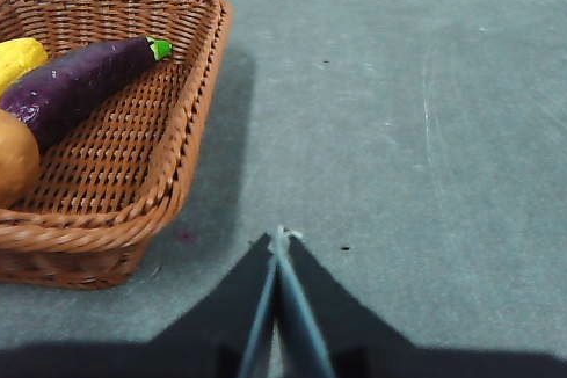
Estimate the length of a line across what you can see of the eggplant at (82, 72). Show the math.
Real size ≈ 3.9 cm
Opposite edges: (67, 52), (104, 101)
Apparent size = √((104 - 67)² + (101 - 52)²) = 61 px
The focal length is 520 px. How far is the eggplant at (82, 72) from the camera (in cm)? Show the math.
Depth = focal length × real size / apparent size = 520 × 3.9 / 61 = 33.2 cm
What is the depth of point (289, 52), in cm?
51.0
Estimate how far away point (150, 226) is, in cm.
21.2
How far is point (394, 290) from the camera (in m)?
0.28
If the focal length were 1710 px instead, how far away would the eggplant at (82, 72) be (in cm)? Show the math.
Depth = focal length × real size / apparent size = 1710 × 3.9 / 61 = 109.3 cm
